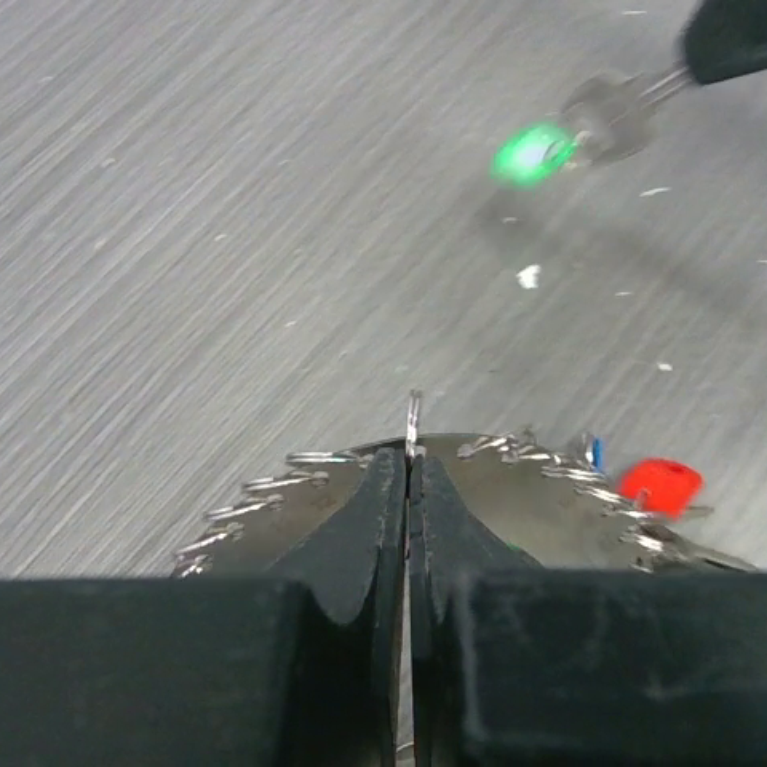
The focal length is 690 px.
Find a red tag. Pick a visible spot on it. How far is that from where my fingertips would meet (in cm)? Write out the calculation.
Where the fingertips would meet: pixel (405, 470), depth ≈ 14.9 cm
Red tag: pixel (660, 483), depth ≈ 24.1 cm
Forward = object depth - fingertip depth = 24.1 - 14.9 = 9.2 cm
Right of the fingertips ≈ 8.8 cm
Down from the fingertips ≈ 1.5 cm
Total distance = √(forward² + right² + down²) = √(9.2² + 8.8² + 1.5²) = 12.8 cm
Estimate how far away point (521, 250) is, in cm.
28.0
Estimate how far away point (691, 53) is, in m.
0.162
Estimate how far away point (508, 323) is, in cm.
27.0
